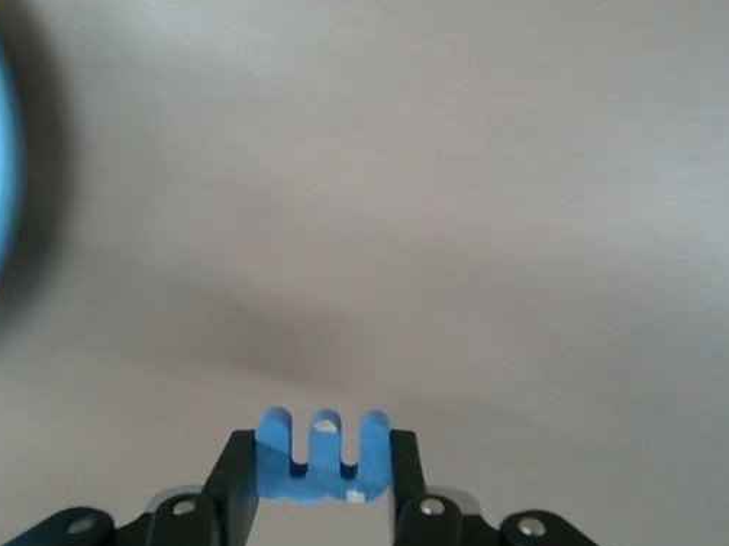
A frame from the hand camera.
Prompt: Need the closer of the blue letter near (319, 451) and pixel (74, 342) to the camera.
Response: The blue letter near (319, 451) is nearer.

Prompt: Which is closer: pixel (602, 297), pixel (68, 441)?
Response: Pixel (602, 297) is closest.

Prompt: The blue letter near (319, 451) to pixel (658, 97), how far? A rough figure will do.
Response: Around 160 mm, point to point.

Prompt: Tell me how far into the scene pixel (658, 97) sits, measured from the camera. A rough figure will do.
Response: I'd estimate 190 mm.

Prompt: Guess how far pixel (293, 103) is from the lens. A rough figure will do.
Response: Somewhere near 200 mm.

Prompt: Pixel (68, 441) to pixel (18, 310), how far? A rough figure will do.
Response: The distance is about 60 mm.

